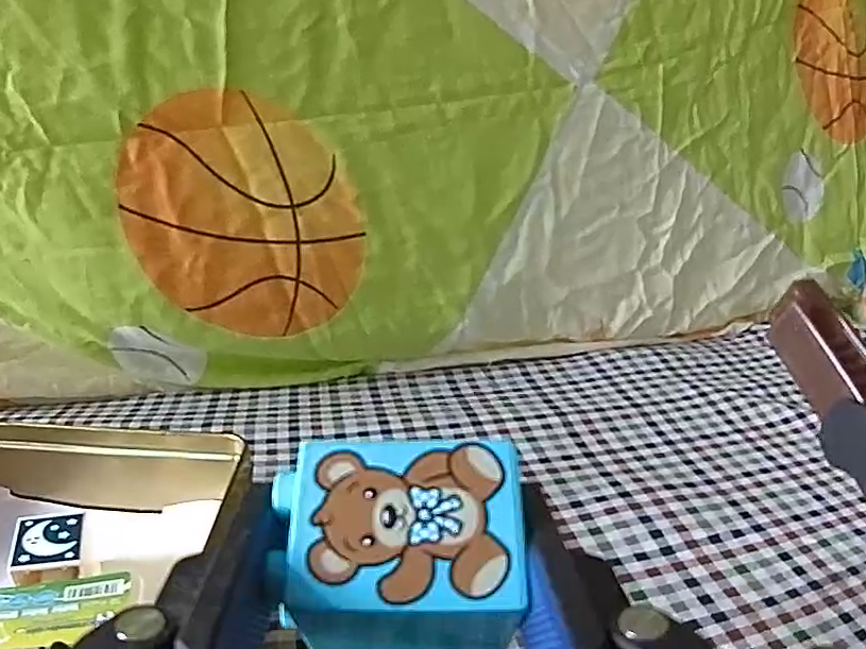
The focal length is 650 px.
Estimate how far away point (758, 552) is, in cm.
25.5
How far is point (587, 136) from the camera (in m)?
0.429
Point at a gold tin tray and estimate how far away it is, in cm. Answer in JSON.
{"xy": [129, 471], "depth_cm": 28.9}
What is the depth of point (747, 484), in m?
0.310
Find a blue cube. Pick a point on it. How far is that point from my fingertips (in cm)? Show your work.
Where the fingertips would meet: at (389, 505), depth ≈ 13.1 cm
Blue cube: at (406, 547), depth ≈ 9.8 cm
Ahead = object depth − fingertip depth = 9.8 − 13.1 = -3.3 cm
Right of the fingertips ≈ 0.3 cm
Down from the fingertips ≈ -0.2 cm
Straight-line distance = √(ahead² + right² + down²) = √((-3.3)² + 0.3² + (-0.2)²) = 3.3 cm
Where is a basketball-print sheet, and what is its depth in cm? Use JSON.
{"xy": [64, 0], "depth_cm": 31.2}
